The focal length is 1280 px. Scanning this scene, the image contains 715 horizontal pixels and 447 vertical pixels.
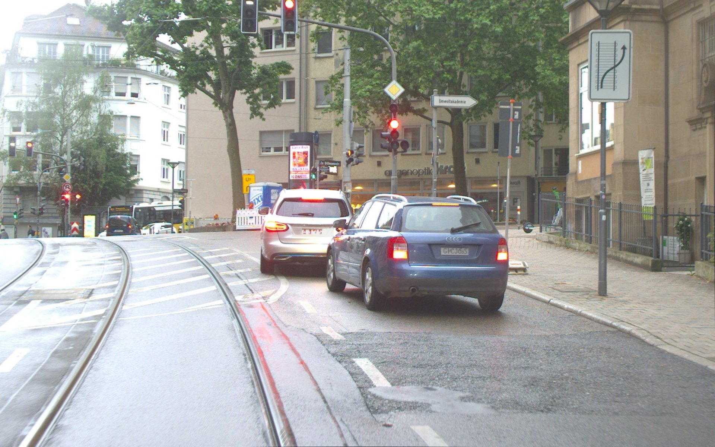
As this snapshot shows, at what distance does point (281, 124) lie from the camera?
244ft

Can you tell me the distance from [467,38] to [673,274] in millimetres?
38368

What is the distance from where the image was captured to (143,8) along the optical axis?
6358cm

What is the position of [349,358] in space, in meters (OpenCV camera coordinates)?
(-0.05, 1.24, 11.47)

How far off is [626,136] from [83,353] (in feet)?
61.5

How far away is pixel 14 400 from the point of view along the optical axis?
9.03 m

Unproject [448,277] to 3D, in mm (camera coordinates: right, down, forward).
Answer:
(1110, 690, 15193)

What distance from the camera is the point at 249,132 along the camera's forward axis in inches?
2963

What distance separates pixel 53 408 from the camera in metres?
8.58

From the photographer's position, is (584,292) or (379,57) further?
(379,57)

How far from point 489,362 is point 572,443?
11.5 feet

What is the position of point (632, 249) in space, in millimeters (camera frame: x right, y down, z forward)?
(5514, 606, 25378)

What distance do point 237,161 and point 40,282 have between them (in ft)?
184

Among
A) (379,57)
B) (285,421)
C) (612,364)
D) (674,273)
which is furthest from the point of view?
(379,57)

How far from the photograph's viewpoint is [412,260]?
49.6 ft

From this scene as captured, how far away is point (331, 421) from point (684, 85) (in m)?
20.8

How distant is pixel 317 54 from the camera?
73474 millimetres

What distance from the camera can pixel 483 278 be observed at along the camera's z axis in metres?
15.4

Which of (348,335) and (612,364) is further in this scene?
(348,335)

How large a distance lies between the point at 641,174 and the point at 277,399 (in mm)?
19576

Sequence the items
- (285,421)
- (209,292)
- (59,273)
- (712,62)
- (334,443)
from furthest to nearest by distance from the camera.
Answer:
(712,62) → (59,273) → (209,292) → (285,421) → (334,443)

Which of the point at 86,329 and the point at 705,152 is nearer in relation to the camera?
the point at 86,329

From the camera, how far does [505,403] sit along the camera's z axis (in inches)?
364
